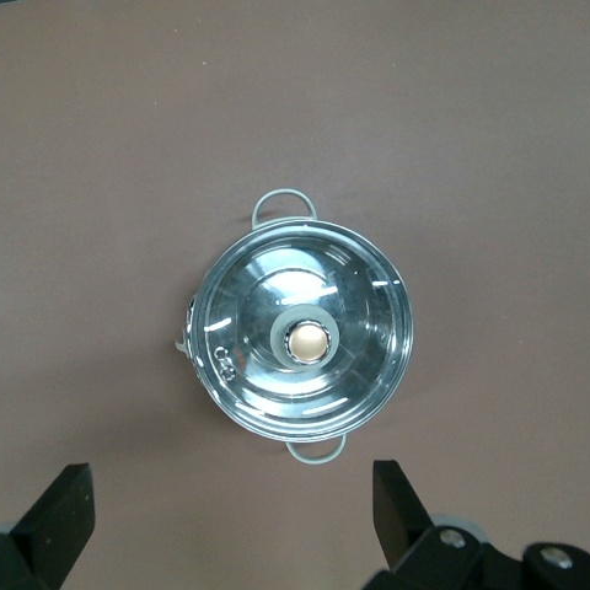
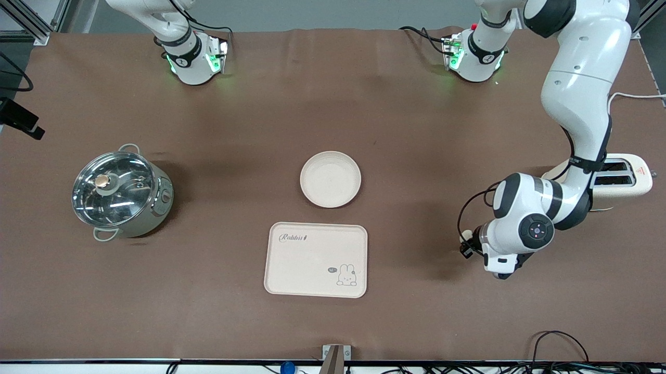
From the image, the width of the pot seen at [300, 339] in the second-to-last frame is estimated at 9.5 inches.
